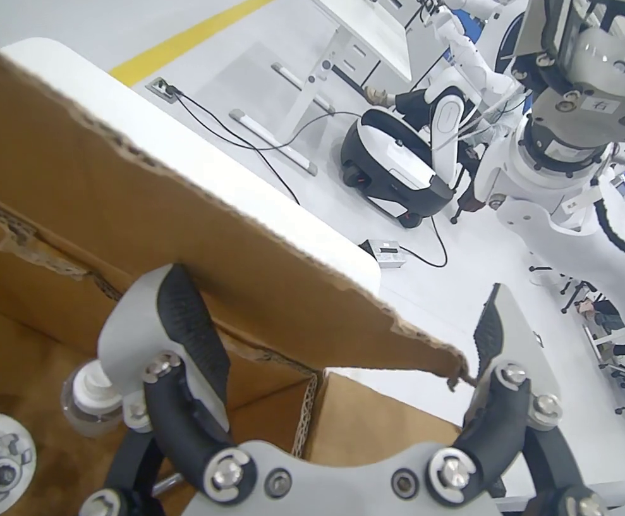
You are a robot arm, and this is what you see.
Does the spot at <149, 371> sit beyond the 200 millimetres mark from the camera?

no

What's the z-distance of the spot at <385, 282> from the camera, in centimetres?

The spot at <385, 282> sits 152.6 centimetres from the camera.

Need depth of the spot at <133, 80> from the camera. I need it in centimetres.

The spot at <133, 80> sits 130.8 centimetres from the camera.

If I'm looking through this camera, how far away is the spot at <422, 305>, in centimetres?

The distance between the lens and the spot at <422, 305> is 161.7 centimetres.

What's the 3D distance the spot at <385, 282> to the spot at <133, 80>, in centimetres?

The spot at <133, 80> lies at a distance from the spot at <385, 282> of about 143.3 centimetres.

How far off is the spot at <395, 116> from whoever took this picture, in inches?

The camera sees the spot at <395, 116> at a depth of 71.3 inches.

